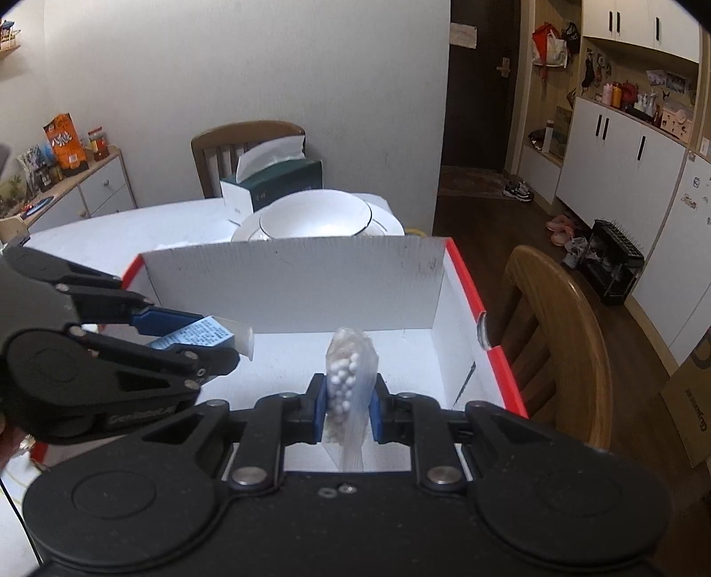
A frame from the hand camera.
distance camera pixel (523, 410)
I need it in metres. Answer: It's about 0.144 metres away.
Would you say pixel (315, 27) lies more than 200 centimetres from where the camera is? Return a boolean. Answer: false
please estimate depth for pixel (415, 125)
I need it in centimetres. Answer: The camera is 105.9 centimetres from pixel (415, 125).
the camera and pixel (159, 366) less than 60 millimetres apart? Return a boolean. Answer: false
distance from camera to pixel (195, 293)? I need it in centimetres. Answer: Its depth is about 28.9 centimetres.
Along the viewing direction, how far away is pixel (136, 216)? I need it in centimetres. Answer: It's roughly 55.9 centimetres from the lens.
